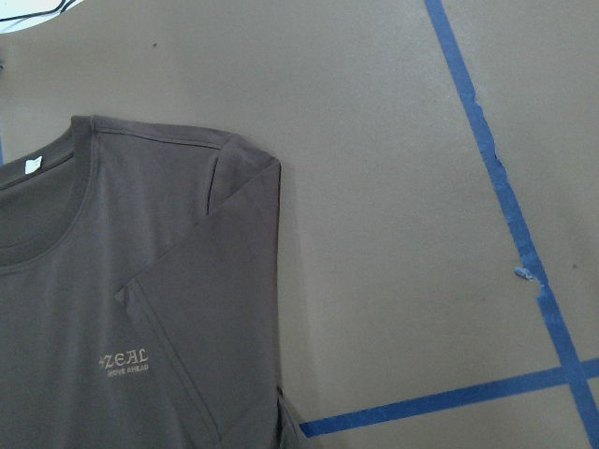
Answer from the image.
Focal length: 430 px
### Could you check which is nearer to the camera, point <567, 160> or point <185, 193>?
point <567, 160>

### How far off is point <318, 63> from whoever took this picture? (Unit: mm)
321 mm

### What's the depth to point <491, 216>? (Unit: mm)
271 mm

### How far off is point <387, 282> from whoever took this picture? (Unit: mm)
285 mm

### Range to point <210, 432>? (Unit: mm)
302 mm

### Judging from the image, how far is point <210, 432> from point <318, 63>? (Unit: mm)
276 mm

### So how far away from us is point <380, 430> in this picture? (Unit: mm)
274 mm

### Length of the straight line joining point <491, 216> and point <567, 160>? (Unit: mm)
55 mm

